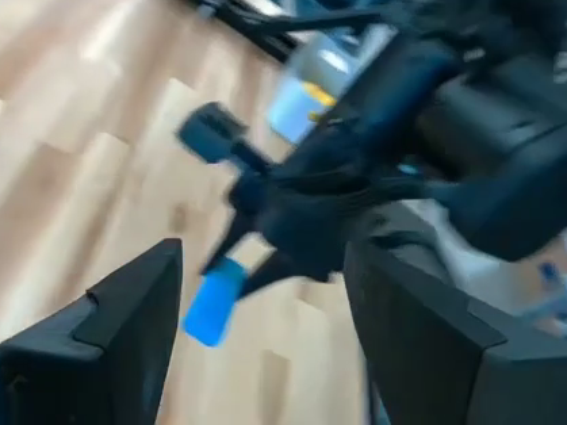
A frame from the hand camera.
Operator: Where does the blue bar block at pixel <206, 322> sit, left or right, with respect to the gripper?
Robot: left
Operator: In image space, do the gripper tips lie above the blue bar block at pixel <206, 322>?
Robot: yes
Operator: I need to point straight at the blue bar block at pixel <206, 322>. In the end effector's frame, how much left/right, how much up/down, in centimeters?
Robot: left: 2.8 centimeters, then down: 13.7 centimeters
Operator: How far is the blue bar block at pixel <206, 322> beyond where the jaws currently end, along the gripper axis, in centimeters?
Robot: around 15.5 centimeters
